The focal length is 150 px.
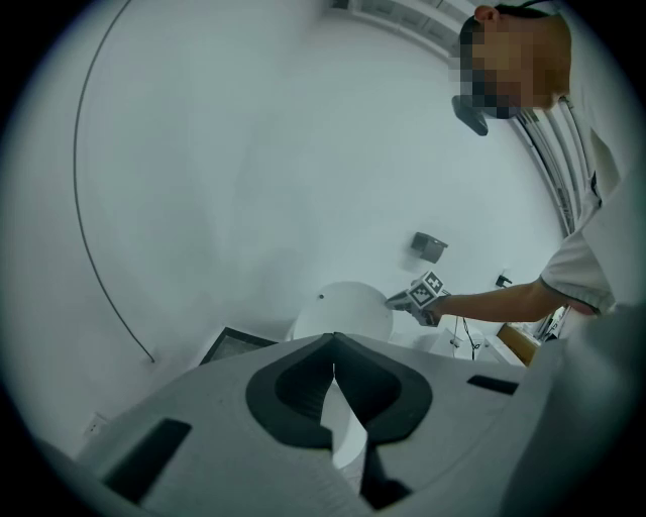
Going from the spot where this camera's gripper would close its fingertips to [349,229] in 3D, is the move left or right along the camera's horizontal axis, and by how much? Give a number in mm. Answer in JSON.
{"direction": "right", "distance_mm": 105}

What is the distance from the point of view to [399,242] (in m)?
0.831

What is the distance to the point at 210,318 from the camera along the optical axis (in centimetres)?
72.8

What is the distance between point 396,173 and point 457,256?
0.721m

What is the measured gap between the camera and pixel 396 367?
0.209ft

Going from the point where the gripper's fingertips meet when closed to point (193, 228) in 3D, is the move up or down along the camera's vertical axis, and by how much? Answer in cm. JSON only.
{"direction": "up", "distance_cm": 17.0}

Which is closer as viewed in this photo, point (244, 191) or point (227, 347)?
point (244, 191)

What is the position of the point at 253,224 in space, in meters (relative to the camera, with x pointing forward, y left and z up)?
(0.760, 0.401, 0.182)

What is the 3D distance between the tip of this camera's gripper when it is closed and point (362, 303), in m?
0.440

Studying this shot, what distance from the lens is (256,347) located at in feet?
3.172

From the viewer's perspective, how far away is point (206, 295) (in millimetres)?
664

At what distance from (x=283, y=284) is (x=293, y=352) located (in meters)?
0.828

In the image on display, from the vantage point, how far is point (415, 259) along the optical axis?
2.836 ft

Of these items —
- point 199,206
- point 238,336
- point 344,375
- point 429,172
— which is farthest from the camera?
point 238,336

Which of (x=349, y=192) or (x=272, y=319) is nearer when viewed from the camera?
(x=349, y=192)

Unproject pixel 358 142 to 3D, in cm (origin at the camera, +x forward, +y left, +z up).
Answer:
(66.5, -15.6, 59.5)

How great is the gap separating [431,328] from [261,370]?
142.5cm

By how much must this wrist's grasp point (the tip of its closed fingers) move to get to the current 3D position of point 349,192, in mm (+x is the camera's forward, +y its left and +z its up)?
(631, -101, 393)

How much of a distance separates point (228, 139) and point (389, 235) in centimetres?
91.7

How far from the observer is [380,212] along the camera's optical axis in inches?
30.60

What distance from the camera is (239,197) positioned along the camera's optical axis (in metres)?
0.713

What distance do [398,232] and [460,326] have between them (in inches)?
33.57

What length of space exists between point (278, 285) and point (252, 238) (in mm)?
304

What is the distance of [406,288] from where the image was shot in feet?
3.017

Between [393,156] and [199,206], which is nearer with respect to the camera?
[199,206]

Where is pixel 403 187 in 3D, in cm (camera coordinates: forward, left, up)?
(74.1, -40.9, 39.0)

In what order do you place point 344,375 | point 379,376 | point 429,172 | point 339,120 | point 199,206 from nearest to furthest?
point 379,376, point 344,375, point 199,206, point 339,120, point 429,172
